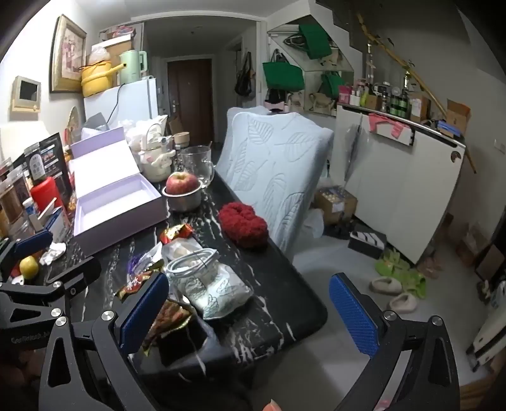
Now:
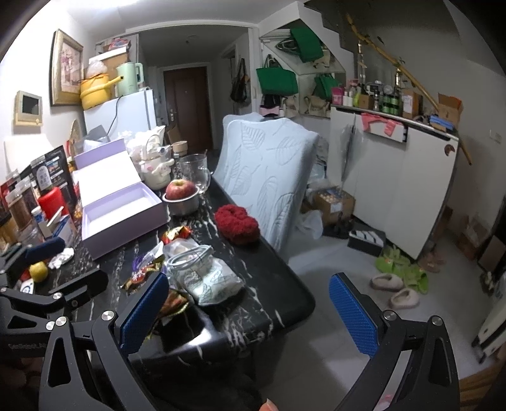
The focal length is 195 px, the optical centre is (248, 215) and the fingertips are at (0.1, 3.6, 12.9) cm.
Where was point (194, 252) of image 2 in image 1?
[197, 257]
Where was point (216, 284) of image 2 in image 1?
[223, 295]
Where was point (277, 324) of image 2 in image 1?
[288, 338]
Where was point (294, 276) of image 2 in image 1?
[305, 285]
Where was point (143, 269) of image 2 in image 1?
[139, 277]
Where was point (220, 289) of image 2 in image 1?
[227, 301]
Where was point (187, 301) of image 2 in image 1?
[189, 314]
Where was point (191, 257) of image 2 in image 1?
[194, 262]
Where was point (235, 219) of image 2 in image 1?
[242, 219]
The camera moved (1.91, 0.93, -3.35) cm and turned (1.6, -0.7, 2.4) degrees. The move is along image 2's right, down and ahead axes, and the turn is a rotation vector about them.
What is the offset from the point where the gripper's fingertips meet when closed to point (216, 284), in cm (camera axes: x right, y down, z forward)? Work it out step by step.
Match in image 1: (223, 295)
Lens distortion: too large to triangulate
Depth by eye ≈ 24.2 cm
Right of the camera ≈ -4.2 cm
Down from the camera ≈ 9.0 cm
From the fingertips = (right, down, depth) - fingertips = (-4.2, 9.0, 24.2) - (0.1, 3.6, 12.9) = (-4.3, 5.4, 11.3) cm
Would the fingertips close on that exact spot? no
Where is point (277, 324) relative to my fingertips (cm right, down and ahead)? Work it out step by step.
Match in image 1: (288, 338)
Lens distortion: too large to triangulate
Depth by eye ≈ 23.5 cm
Right of the camera ≈ 3.9 cm
Down from the camera ≈ 14.9 cm
From the fingertips = (right, down, depth) - fingertips = (3.9, 14.9, 23.5) - (0.1, 3.6, 12.9) = (3.8, 11.3, 10.6) cm
Would the fingertips close on that exact spot? no
